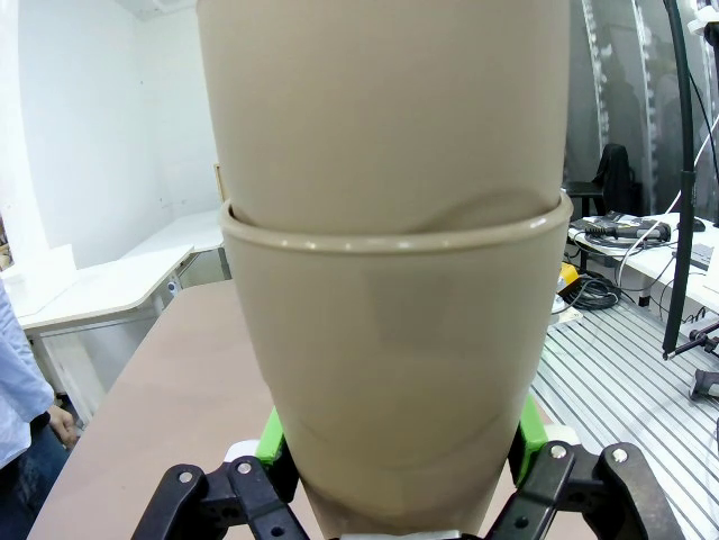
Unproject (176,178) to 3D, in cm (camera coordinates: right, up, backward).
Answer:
(-154.6, 83.1, -311.8)

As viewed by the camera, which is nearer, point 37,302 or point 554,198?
point 554,198

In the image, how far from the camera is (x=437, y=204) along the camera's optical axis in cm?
5.4

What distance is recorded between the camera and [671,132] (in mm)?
2206

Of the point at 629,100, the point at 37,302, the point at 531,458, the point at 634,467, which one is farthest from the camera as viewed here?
the point at 629,100

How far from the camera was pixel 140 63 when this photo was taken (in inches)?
105.64

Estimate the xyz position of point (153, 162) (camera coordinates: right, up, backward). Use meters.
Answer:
(-1.679, 0.927, -2.915)

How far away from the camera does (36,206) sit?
1.423 metres

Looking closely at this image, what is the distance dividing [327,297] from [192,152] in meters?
3.507

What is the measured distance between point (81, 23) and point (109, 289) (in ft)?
6.456

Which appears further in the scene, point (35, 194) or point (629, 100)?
point (629, 100)

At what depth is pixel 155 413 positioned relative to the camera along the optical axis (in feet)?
1.646

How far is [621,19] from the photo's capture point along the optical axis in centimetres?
222.8

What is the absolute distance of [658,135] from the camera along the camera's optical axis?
7.652 ft

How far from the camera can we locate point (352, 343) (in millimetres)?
65

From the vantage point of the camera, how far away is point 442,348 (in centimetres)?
6.5

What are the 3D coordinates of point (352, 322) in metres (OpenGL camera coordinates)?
(-0.001, -0.007, -0.063)

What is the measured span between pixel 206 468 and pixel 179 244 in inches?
71.74

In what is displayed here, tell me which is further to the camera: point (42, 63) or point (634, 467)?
point (42, 63)

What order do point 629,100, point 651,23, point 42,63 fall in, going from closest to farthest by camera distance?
point 42,63 < point 651,23 < point 629,100

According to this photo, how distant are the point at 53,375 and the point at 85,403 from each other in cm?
44.3

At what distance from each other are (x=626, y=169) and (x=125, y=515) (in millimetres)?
3012

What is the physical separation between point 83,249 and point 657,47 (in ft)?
12.924
